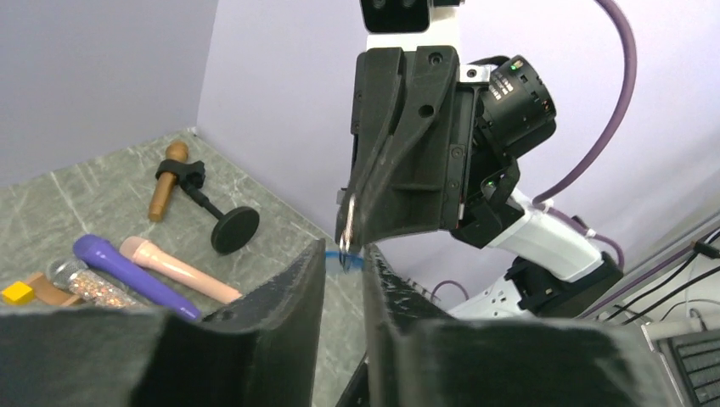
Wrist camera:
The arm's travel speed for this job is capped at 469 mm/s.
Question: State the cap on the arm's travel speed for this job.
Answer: The arm's travel speed is capped at 469 mm/s.

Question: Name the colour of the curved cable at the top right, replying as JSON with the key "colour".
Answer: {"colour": "purple"}

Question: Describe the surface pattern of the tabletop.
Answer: Mottled grey, like stone

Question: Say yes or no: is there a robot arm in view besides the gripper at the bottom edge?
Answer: Yes, there is.

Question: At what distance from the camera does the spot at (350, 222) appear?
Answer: 14.5 centimetres.

